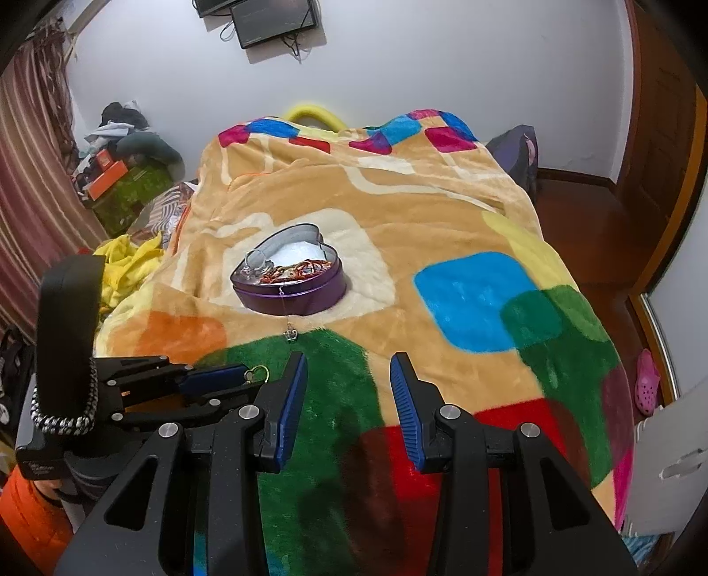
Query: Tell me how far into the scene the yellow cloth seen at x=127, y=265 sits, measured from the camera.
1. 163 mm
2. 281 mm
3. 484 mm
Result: 3
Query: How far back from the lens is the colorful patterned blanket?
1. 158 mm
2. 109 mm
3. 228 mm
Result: 3
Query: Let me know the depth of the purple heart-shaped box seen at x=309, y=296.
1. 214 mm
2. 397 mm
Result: 1
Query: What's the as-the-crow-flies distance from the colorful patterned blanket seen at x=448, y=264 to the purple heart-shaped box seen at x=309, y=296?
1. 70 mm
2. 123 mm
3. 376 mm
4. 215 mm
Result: 2
